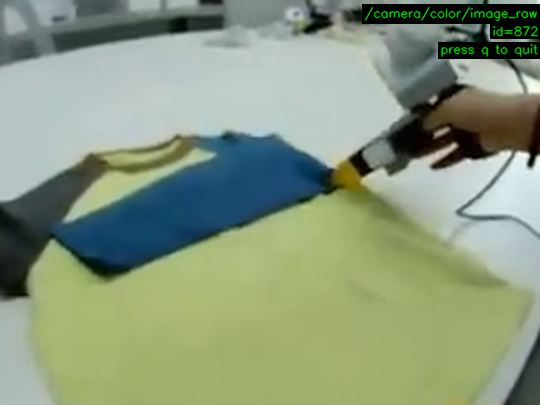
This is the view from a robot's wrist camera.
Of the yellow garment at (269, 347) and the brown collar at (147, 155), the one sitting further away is the brown collar.
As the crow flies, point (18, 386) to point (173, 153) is 32.1 centimetres.
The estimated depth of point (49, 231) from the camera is 32.2 centimetres.
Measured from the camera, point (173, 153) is 47.0 centimetres away.
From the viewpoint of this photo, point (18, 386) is 20.0 centimetres away.
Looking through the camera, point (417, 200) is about 45.3 centimetres away.
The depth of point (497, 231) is 42.0 centimetres.
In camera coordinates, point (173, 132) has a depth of 54.2 centimetres.
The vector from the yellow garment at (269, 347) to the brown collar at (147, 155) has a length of 29.2 centimetres.
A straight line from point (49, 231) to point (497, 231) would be 46.1 centimetres long.
